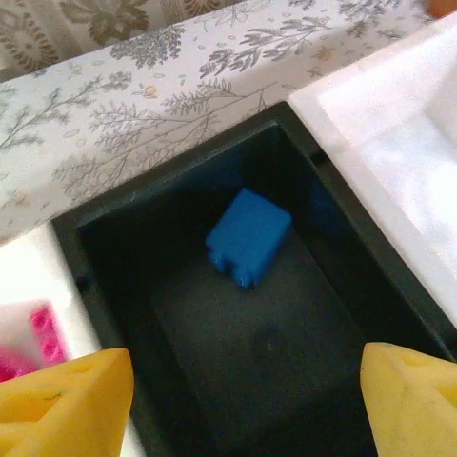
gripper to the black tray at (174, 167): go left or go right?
left
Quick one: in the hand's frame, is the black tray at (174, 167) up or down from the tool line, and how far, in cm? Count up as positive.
2.5
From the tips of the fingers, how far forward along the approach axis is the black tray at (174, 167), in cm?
9.0
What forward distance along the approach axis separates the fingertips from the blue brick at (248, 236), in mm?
106
